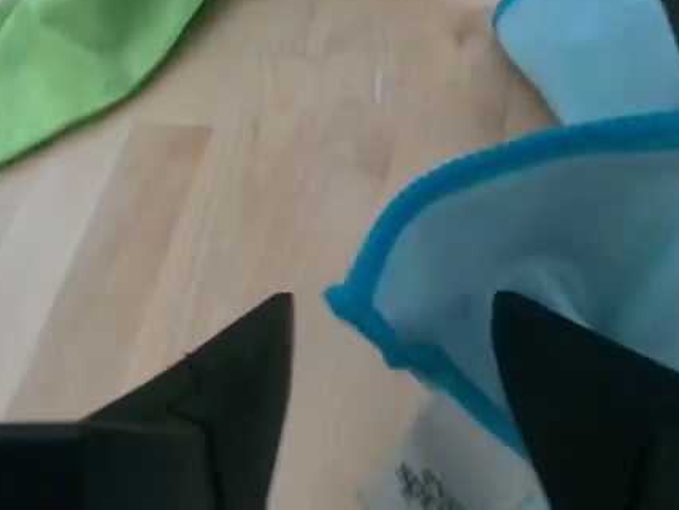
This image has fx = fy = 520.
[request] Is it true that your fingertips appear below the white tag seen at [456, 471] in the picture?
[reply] no
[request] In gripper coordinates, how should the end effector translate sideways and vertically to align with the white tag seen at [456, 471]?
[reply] right 1.0 inches, down 3.1 inches
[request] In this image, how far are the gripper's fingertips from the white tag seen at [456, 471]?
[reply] 3.5 inches
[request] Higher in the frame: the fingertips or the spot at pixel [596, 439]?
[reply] the fingertips
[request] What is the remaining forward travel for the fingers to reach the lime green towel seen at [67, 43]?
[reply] 8.0 inches
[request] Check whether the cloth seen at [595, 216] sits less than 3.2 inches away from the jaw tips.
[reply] yes
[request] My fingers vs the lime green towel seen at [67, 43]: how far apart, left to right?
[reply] left 6.6 inches
